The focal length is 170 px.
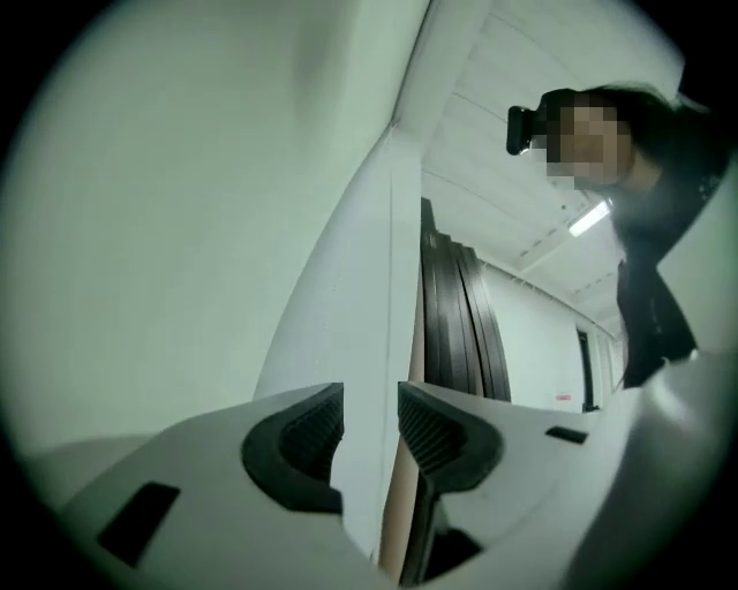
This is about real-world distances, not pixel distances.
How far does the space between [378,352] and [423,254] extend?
0.329 metres

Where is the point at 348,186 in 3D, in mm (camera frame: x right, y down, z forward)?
(-65, -324, 457)

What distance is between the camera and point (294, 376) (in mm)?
235

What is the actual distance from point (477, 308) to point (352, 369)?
1.842ft

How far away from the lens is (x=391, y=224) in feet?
1.373

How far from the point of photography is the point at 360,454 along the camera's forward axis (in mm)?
205

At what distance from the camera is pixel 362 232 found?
385mm

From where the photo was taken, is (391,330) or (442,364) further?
(442,364)

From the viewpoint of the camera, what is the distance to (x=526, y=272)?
2.064 metres

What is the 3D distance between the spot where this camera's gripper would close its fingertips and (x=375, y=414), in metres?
0.180

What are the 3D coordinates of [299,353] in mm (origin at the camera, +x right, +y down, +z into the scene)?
(-111, 88, 251)

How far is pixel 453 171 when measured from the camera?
1.406 m

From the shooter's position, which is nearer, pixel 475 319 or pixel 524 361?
pixel 475 319

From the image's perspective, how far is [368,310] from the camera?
0.307 m

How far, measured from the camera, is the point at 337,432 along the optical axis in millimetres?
94

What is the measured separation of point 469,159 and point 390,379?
1.964m

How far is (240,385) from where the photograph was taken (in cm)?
19.8

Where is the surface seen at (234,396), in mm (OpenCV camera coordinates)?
(-191, 142, 187)

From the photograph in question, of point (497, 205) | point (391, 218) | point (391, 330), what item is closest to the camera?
point (391, 330)

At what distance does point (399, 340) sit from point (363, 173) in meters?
0.535

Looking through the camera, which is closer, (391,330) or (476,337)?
(391,330)

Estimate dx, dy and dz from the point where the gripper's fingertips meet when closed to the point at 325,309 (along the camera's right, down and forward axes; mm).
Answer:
(-85, -31, 180)

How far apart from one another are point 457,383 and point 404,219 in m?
0.496

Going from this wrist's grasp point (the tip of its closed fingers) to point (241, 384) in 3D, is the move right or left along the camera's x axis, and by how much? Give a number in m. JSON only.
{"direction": "left", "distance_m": 0.194}

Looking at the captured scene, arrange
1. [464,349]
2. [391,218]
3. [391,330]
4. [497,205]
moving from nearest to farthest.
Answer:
[391,330], [391,218], [464,349], [497,205]

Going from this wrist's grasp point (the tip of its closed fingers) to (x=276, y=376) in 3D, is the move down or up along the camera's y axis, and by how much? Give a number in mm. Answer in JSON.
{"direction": "down", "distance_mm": 67}

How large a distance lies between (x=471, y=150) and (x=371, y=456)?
2.071 metres
